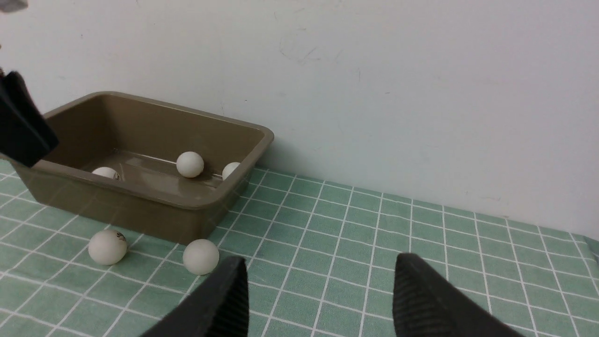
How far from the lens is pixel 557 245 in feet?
2.027

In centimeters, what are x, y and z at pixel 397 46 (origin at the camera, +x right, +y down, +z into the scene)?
(11.8, -17.4, 57.0)

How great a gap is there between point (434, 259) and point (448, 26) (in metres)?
0.302

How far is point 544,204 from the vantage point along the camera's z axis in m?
0.640

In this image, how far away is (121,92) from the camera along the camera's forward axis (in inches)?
26.73

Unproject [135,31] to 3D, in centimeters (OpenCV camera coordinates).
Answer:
(-26.4, -21.9, 64.7)

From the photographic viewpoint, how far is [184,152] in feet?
2.242

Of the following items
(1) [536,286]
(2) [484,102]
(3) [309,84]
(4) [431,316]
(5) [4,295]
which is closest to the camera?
(4) [431,316]

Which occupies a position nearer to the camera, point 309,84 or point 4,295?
point 4,295

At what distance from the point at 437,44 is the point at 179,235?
0.410 metres

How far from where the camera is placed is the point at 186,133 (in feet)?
2.190

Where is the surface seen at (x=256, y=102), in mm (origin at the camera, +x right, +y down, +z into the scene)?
(-82, -115, 661)

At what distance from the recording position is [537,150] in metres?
0.601

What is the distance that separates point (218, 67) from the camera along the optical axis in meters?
0.646

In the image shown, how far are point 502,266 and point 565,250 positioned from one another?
12.0cm

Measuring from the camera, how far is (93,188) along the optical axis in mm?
502

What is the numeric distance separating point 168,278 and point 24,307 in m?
0.140

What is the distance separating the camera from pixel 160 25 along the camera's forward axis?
63.3cm

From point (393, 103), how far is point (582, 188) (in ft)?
0.982

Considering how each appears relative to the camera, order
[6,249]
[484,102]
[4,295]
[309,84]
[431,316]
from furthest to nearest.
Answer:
[309,84], [484,102], [6,249], [4,295], [431,316]

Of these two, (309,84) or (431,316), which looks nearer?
(431,316)

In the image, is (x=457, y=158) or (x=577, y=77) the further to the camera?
(x=457, y=158)

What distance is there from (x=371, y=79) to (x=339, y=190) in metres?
0.184
